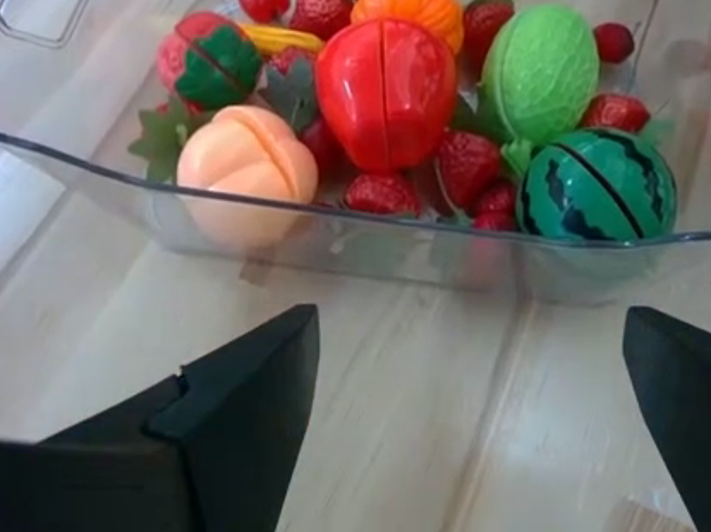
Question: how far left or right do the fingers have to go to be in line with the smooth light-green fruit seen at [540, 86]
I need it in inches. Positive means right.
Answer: 1.5

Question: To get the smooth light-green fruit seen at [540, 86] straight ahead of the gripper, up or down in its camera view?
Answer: up

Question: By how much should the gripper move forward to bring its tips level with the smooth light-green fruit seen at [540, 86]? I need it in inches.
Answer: 5.6

